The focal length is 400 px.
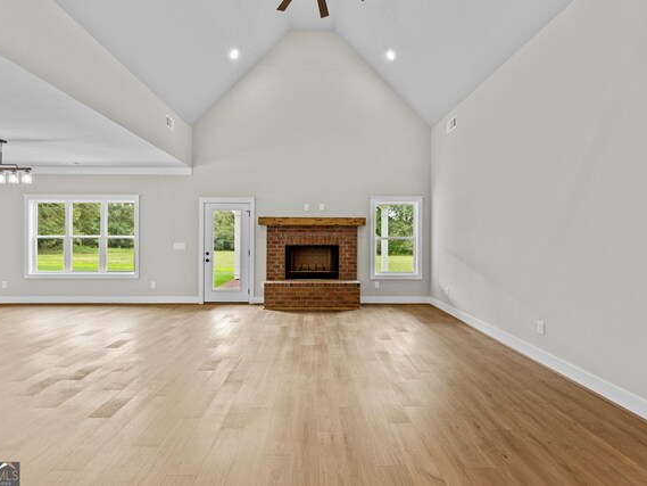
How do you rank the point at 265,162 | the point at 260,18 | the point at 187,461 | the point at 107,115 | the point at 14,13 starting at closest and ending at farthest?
the point at 187,461, the point at 14,13, the point at 107,115, the point at 260,18, the point at 265,162

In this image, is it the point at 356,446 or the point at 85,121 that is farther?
the point at 85,121

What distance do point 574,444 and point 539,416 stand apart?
40cm

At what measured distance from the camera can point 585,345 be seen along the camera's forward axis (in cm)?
356

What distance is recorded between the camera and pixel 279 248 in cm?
766

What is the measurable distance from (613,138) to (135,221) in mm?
7279

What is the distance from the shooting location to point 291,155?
306 inches

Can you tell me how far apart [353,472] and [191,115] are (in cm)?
677

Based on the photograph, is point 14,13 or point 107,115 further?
point 107,115

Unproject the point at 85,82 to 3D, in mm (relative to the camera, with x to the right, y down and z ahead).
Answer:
(-2393, -1613, 3976)

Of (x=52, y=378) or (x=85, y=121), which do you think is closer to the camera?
(x=52, y=378)

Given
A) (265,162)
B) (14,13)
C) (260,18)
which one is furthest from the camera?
(265,162)

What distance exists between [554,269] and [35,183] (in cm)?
860

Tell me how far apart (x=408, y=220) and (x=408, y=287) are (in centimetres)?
133

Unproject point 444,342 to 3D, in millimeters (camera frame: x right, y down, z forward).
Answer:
(1478, 1216, 4997)

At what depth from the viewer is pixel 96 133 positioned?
199 inches

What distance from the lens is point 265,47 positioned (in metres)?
7.47

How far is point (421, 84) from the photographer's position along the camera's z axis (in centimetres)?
685

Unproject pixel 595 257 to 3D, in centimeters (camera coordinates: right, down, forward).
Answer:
(227, 12, 343)

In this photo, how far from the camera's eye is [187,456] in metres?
2.25

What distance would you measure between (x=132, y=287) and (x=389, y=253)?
5.14 m

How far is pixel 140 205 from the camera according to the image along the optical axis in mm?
7577

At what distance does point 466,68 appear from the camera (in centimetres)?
565
